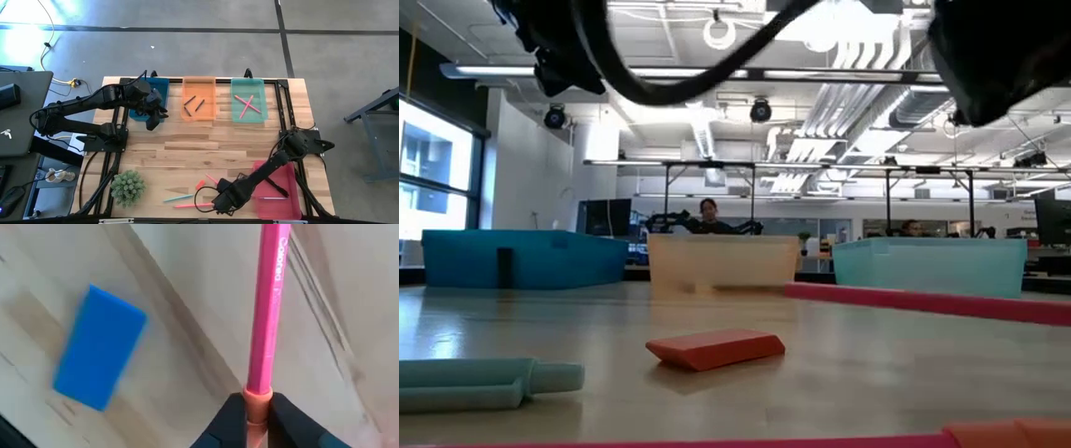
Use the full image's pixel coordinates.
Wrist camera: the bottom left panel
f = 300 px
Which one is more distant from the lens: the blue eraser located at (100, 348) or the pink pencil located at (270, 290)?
blue eraser
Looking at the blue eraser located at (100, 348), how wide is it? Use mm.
23
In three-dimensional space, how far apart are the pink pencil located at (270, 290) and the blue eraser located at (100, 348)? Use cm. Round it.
7
